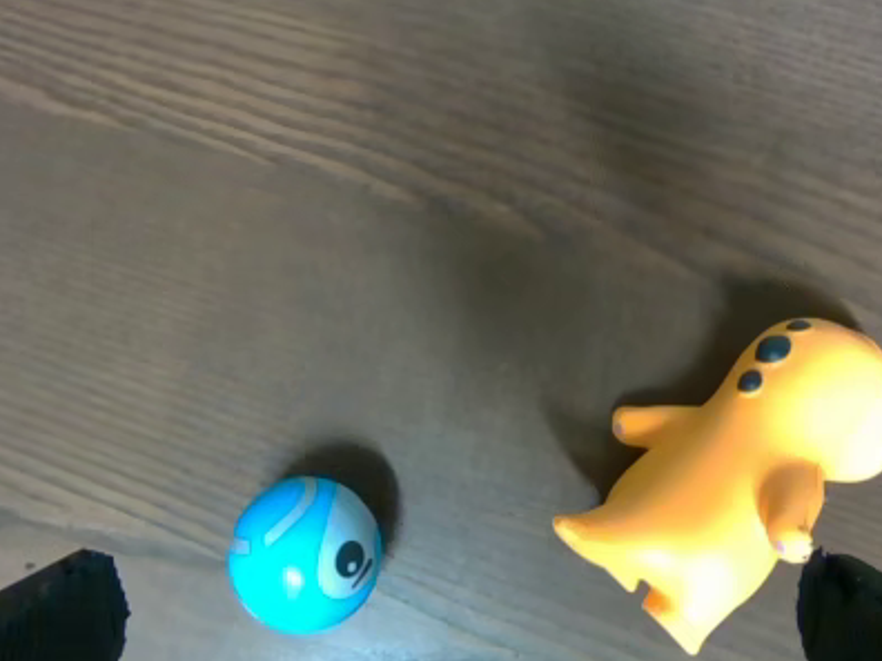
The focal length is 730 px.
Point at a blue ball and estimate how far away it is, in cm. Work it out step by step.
Location: (306, 548)
Endpoints: (248, 611), (360, 499)
Size in pixels = √((360 - 248)² + (611 - 499)²) = 158 px
Actual size ≈ 5.7 cm
Depth = focal length × actual size / size in pixels = 730 × 5.7 / 158 = 26.3 cm
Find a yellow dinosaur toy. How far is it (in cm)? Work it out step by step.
Location: (707, 512)
Endpoints: (622, 584), (850, 330)
Size in pixels = √((850 - 622)² + (584 - 330)²) = 341 px
Actual size ≈ 12.8 cm
Depth = focal length × actual size / size in pixels = 730 × 12.8 / 341 = 27.4 cm
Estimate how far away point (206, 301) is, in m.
0.341
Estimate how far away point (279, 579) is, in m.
0.261
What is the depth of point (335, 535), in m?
0.267
